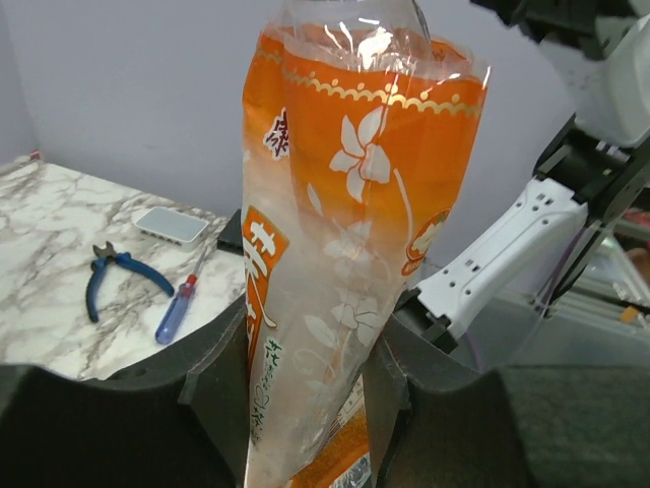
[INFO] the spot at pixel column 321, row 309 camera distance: 4 inches
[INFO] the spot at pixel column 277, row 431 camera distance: 5 inches
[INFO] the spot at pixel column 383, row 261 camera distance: 3 inches
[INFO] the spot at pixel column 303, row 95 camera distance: 3 inches
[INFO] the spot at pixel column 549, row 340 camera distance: 26 inches
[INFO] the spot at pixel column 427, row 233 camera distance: 3 inches
